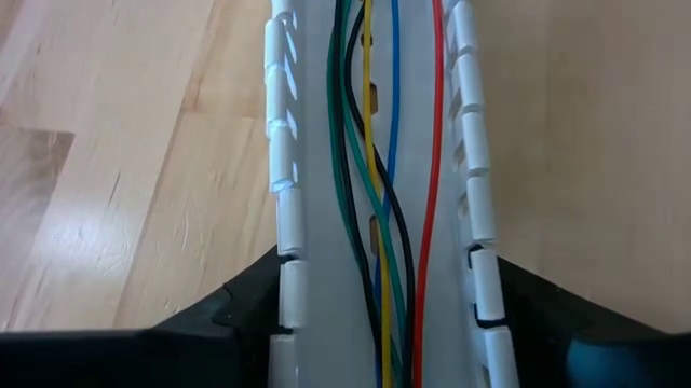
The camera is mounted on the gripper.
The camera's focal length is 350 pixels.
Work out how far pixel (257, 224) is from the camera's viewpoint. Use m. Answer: 0.112 m
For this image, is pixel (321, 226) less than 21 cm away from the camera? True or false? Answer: True
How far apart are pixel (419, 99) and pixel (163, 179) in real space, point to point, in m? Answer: 0.090 m
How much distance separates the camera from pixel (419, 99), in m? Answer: 0.108 m
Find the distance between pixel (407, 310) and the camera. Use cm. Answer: 9.6 cm
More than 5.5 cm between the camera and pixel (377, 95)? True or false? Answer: True
